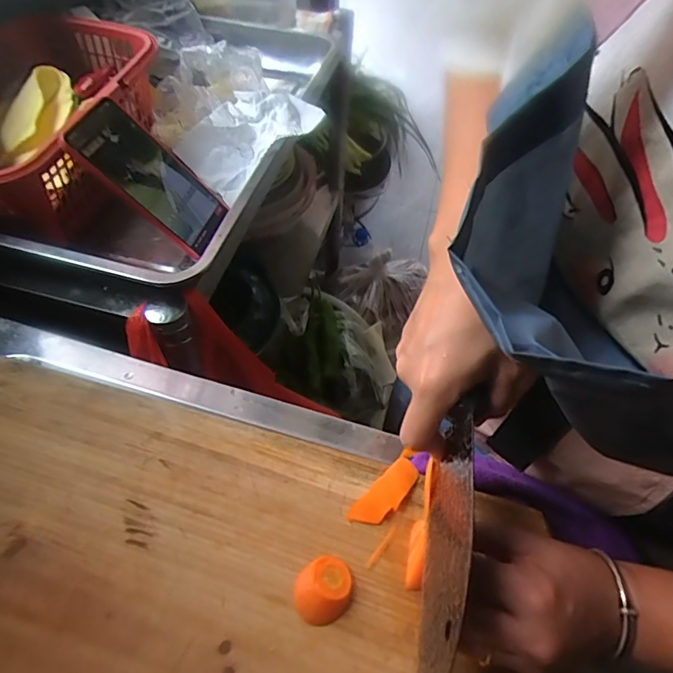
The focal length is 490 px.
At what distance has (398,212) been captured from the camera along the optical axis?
63.56 inches

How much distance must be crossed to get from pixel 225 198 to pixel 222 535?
37.3 centimetres

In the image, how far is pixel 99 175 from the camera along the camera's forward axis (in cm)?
42.9

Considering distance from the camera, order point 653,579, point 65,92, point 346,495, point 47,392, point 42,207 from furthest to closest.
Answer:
point 65,92, point 42,207, point 47,392, point 346,495, point 653,579

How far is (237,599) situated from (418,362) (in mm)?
187

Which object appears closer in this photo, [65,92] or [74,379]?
[74,379]

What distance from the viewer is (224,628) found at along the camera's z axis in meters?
0.296

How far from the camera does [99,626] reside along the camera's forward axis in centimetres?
29.5

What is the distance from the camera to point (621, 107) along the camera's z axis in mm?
182

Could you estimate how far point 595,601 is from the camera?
0.264 m

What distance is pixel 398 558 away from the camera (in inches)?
12.74

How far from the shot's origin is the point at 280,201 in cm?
86.6

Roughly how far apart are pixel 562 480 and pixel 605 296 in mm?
171

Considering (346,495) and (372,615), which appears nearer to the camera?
(372,615)

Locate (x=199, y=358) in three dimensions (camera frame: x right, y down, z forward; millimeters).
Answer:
(-145, 23, 517)

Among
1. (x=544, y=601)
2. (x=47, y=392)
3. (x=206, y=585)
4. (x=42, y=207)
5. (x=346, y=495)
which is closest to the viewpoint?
(x=544, y=601)

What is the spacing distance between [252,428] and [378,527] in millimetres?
118

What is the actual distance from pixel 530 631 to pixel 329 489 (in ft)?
0.492

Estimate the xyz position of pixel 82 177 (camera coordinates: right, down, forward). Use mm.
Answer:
(-247, -155, 475)

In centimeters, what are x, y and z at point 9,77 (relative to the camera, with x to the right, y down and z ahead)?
(-34.3, -27.2, 51.2)

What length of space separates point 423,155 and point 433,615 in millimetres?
1472

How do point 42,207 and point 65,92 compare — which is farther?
point 65,92

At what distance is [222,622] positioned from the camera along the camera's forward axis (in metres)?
0.297
